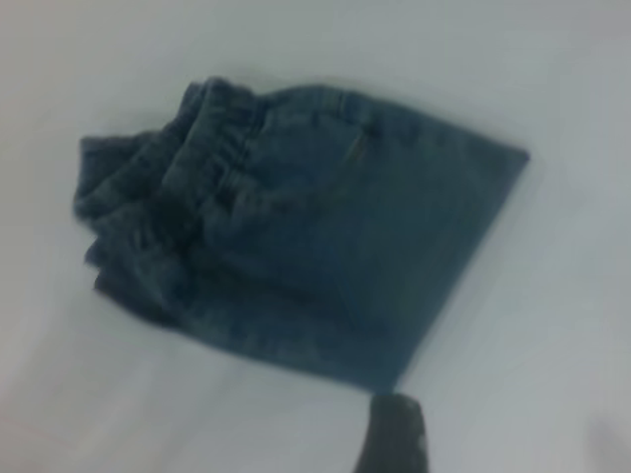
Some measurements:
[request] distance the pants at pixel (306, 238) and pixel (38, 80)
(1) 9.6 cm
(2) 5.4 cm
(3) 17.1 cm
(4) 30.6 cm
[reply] (4) 30.6 cm
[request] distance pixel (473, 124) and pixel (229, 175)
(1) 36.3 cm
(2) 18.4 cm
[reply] (2) 18.4 cm
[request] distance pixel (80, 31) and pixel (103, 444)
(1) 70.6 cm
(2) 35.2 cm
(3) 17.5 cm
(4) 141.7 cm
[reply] (2) 35.2 cm
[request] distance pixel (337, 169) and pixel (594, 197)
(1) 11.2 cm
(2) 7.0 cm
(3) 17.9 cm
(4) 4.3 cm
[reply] (3) 17.9 cm
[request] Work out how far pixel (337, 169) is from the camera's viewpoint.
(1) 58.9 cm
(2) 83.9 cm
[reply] (1) 58.9 cm
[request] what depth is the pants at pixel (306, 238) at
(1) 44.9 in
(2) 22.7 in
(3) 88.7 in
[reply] (2) 22.7 in
